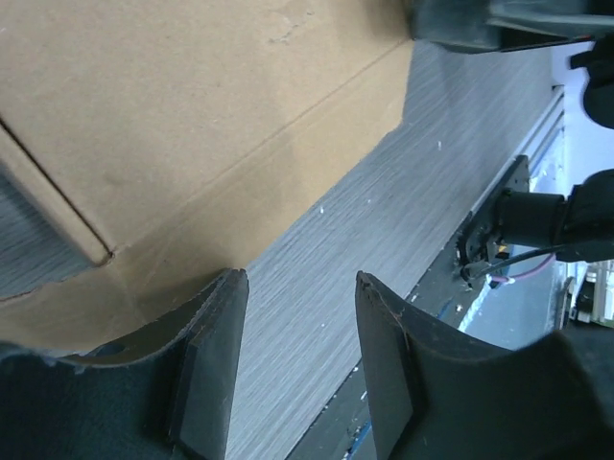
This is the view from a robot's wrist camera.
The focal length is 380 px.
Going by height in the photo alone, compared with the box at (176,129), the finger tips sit lower.
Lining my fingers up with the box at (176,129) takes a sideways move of 40 mm to the left.
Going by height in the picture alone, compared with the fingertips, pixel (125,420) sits lower.
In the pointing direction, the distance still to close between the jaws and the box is 25 mm.
